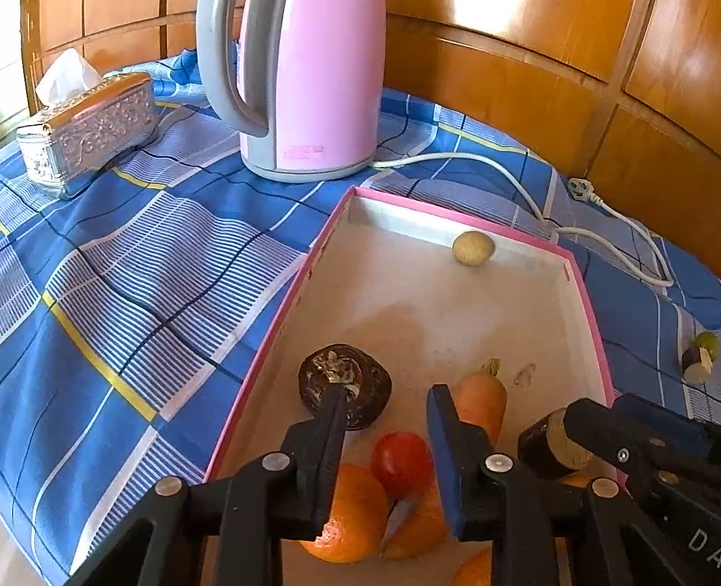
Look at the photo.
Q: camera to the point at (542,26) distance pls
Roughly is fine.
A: Around 30 centimetres
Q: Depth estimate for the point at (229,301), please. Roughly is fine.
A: Around 21 centimetres
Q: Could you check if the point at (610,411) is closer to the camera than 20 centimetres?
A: Yes
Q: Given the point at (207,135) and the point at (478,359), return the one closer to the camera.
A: The point at (478,359)
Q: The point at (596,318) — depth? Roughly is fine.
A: Around 25 centimetres
